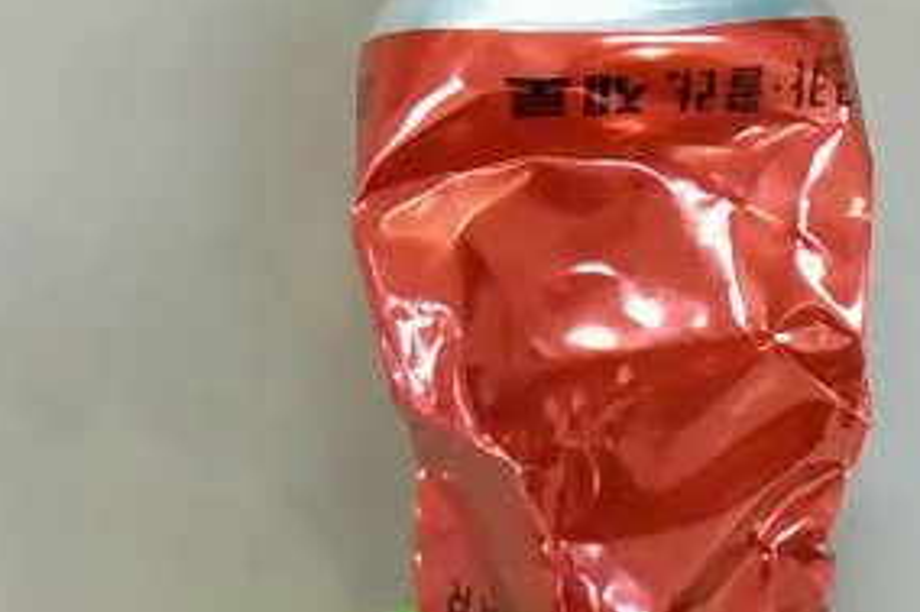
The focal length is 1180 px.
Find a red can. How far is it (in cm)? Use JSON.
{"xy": [610, 215], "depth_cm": 11.8}
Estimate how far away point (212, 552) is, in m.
0.174
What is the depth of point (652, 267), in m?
0.118
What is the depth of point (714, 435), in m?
0.121
